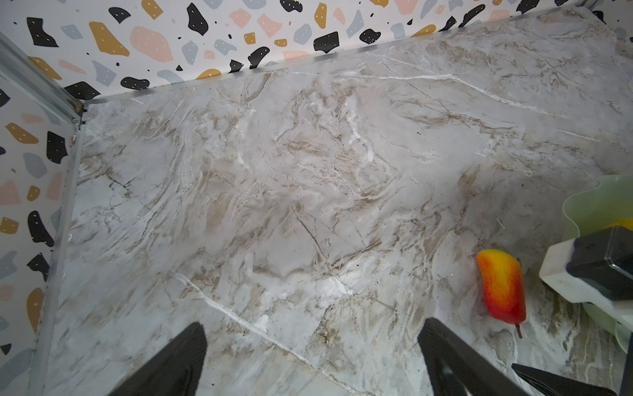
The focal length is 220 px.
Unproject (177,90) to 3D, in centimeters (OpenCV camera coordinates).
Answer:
(-26.6, -21.2, 43.2)

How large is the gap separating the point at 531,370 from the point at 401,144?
0.985 feet

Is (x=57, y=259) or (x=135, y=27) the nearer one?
(x=57, y=259)

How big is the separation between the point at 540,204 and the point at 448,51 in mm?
335

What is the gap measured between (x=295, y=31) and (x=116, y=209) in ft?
1.439

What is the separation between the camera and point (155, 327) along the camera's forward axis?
277 mm

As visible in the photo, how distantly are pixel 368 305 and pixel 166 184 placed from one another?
1.143ft

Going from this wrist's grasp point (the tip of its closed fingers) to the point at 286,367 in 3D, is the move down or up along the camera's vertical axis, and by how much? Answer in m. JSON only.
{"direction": "down", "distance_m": 0.126}

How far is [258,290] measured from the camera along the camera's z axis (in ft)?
0.959

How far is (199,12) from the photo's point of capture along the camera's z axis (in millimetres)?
379

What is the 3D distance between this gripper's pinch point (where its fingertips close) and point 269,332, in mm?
210

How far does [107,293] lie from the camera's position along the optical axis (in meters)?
0.293

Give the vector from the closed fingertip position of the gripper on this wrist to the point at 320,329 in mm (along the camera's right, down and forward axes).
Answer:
(10, 92, 180)

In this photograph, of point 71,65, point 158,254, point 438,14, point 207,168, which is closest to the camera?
point 158,254

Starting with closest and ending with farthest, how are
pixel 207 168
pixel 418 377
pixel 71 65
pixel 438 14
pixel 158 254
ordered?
1. pixel 418 377
2. pixel 158 254
3. pixel 207 168
4. pixel 71 65
5. pixel 438 14

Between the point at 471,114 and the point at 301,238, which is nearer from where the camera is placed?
the point at 301,238

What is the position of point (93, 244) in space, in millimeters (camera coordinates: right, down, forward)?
(-318, 51, 319)

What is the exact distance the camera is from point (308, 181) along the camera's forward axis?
35.4 cm

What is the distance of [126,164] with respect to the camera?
0.369 m

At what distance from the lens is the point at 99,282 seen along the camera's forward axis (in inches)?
11.75

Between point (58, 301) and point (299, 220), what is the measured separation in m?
0.332

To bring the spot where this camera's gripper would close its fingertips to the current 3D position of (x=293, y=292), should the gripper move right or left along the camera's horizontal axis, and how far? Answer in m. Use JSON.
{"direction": "left", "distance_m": 0.025}

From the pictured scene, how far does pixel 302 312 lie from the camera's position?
0.282 m

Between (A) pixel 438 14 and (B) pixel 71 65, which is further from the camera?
(A) pixel 438 14

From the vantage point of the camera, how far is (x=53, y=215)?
0.378m

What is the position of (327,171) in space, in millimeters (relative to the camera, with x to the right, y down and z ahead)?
(22, -52, 360)

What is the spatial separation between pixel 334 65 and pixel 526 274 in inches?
18.08
